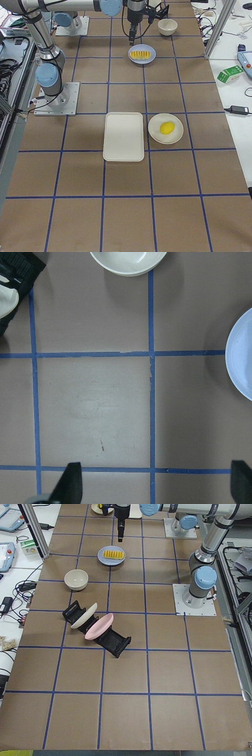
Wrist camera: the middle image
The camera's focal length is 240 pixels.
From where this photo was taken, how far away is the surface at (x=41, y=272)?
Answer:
49.1 cm
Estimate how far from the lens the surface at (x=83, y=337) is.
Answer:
49.3 cm
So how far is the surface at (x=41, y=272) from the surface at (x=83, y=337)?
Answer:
15.2 cm
